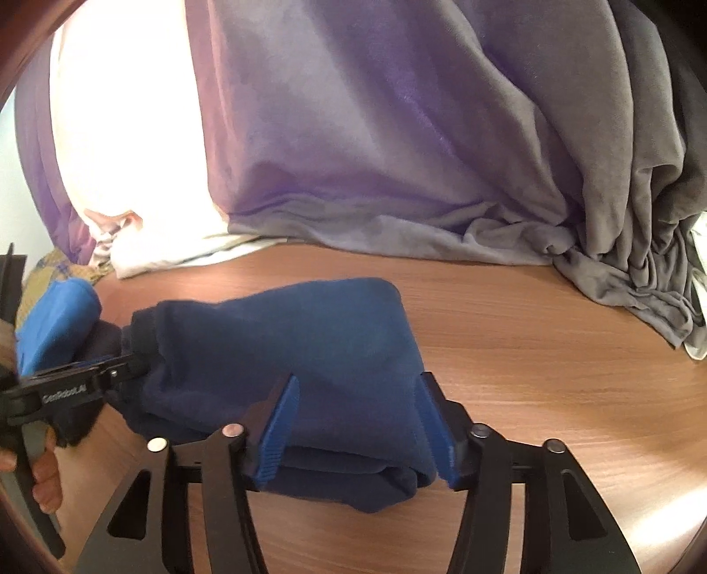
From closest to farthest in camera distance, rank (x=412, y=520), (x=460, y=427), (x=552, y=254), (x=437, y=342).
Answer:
(x=460, y=427) < (x=412, y=520) < (x=437, y=342) < (x=552, y=254)

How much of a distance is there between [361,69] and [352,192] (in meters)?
0.161

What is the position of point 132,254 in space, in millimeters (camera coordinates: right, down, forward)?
(-422, -88, 384)

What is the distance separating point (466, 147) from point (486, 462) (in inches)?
12.53

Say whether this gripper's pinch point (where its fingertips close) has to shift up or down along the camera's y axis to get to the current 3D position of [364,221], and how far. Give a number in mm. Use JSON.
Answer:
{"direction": "up", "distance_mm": 137}

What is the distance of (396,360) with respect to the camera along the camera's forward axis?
0.584ft

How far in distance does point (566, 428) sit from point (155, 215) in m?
0.632

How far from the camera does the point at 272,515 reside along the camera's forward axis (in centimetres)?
12.7

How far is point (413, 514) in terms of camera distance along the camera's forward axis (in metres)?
0.123

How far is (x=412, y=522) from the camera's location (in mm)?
119

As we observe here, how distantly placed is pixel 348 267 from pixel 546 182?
25.0cm

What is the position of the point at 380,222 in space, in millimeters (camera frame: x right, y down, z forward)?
(30, -97, 328)

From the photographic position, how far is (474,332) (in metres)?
0.228

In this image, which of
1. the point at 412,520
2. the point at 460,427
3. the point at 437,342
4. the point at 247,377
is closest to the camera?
the point at 460,427

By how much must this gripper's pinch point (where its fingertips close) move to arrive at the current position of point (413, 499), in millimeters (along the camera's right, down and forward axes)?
(34, 84, 2)

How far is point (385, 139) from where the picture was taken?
0.270m

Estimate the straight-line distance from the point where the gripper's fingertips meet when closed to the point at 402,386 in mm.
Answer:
47

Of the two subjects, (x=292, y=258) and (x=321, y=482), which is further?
(x=292, y=258)

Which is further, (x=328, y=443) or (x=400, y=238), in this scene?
(x=400, y=238)

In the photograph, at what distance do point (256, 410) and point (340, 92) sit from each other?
29.0cm

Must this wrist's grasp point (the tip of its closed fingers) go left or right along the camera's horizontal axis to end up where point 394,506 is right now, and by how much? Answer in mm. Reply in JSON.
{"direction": "right", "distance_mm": 22}

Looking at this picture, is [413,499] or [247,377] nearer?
[413,499]

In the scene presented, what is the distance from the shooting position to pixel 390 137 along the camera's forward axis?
0.271 meters

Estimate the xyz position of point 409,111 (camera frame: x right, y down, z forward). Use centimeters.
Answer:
(6.4, -22.4, 26.3)

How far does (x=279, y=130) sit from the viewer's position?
251mm

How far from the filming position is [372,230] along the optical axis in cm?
33.3

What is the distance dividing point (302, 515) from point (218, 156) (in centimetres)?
41.5
